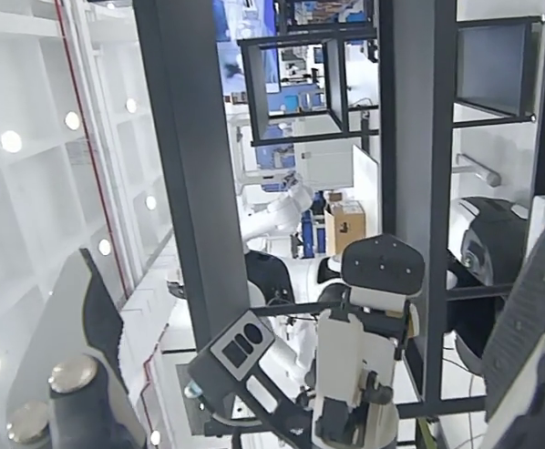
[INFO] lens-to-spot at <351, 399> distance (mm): 228
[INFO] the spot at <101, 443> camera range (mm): 73
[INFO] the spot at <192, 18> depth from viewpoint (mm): 608
